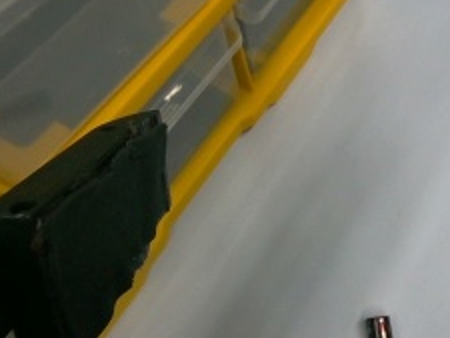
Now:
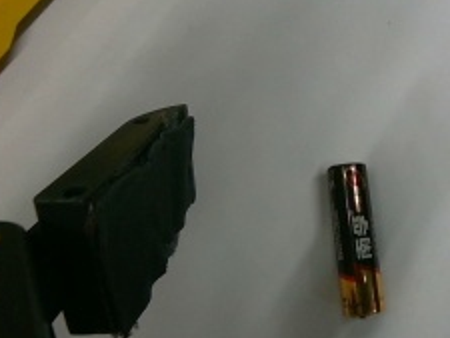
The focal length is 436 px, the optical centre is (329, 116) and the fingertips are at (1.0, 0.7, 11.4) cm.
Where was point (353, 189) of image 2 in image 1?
[381, 334]
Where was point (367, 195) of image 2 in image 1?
[391, 337]
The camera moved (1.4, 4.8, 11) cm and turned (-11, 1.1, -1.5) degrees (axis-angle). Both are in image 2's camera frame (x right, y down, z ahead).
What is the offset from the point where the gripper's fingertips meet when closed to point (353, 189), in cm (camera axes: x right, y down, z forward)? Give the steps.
Same point in image 1: (381, 334)
Lens distortion: too large to triangulate
Depth by eye ≈ 14.6 cm
Right of the camera = (x - centre x) × depth / focal length = (353 - 329) × 14.6 / 436 = 0.8 cm
Down from the camera = (y - centre y) × depth / focal length = (189 - 116) × 14.6 / 436 = 2.4 cm
Offset = (right, down, depth) - fingertips = (0.8, 2.4, 14.6) - (1.0, 0.7, 11.4) = (-0.2, 1.7, 3.2) cm
Between the fingers? no
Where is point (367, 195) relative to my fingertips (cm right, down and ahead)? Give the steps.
Same point in image 1: (391, 337)
Lens distortion: small
Without the rotation = (391, 337) rotated by (11, -1.1, 1.5) degrees = (374, 241)
Disparity in y = 241 - 195 = 46 px
Pixels from centre = 241 - 116 = 125 px
Depth = (focal length × move down - pixels from centre × move ahead) / disparity = (436 × 4.8 - 125 × 11) / 46 = (2092.8 - 1375) / 46 = 717.8 / 46 = 15.6 cm
Right of the camera = (x - centre x) × depth / focal length = (367 - 329) × 15.6 / 436 = 1.4 cm
Down from the camera = (y - centre y) × depth / focal length = (195 - 116) × 15.6 / 436 = 2.8 cm
Offset = (right, down, depth) - fingertips = (1.4, 2.8, 15.6) - (1.0, 0.7, 11.4) = (0.4, 2.1, 4.2) cm
Between the fingers? no
